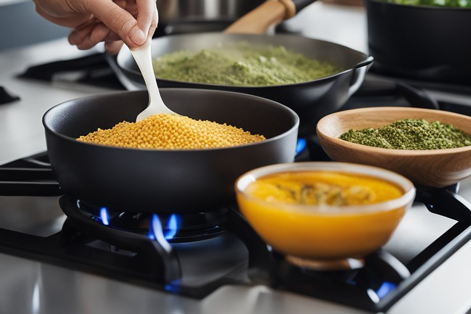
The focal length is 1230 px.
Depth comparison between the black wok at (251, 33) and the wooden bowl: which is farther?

black wok

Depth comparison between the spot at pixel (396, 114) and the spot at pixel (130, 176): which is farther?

spot at pixel (396, 114)

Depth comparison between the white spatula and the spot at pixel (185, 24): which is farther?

spot at pixel (185, 24)

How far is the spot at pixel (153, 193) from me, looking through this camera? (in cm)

95.7

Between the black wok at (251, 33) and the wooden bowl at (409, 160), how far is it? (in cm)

43.9

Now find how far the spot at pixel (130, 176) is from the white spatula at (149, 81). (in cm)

16.0

